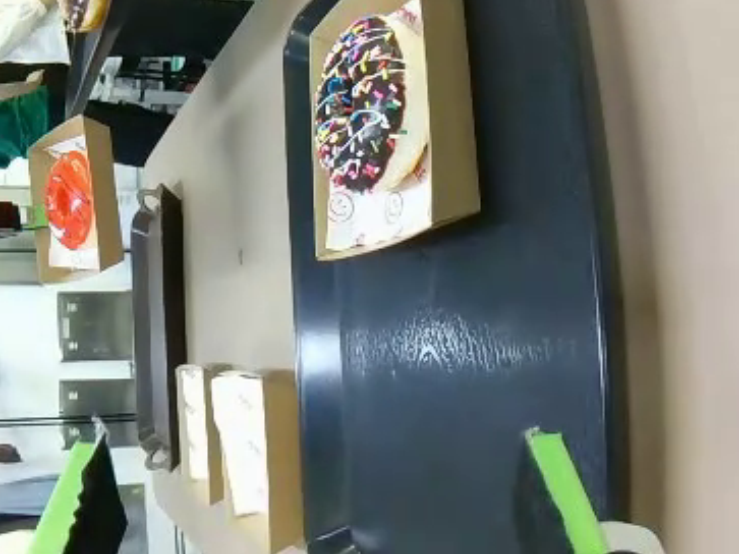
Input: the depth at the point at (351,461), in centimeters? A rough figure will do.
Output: 47cm
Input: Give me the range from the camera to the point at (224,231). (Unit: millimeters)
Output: 750mm
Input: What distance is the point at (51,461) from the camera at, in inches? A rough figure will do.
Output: 153in
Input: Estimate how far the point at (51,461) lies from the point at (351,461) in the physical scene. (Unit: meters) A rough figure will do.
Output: 3.97m
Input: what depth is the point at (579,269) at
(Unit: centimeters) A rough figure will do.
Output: 28cm
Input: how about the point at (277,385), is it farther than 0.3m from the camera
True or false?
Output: true
